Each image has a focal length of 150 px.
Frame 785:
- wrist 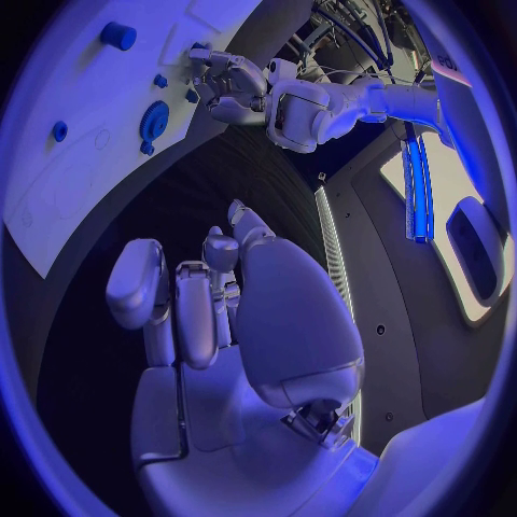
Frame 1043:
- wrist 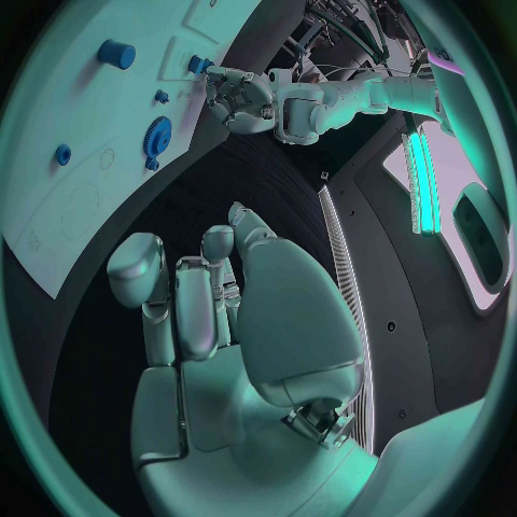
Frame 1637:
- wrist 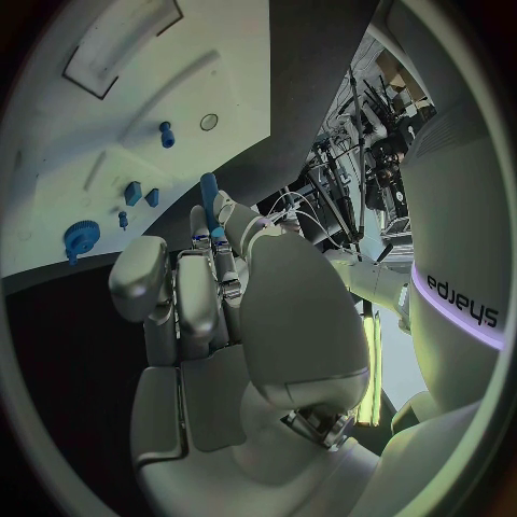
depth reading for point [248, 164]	1 foot
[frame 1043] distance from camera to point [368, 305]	4 feet
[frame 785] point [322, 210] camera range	8 feet
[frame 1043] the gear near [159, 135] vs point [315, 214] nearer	The gear near [159, 135]
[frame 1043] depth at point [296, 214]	5 feet
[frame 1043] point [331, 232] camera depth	7 feet
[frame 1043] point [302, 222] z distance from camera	5 feet
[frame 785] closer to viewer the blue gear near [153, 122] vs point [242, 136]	The blue gear near [153, 122]
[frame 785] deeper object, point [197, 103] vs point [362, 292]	Point [362, 292]
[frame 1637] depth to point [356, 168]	7 feet
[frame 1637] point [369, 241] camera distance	9 feet
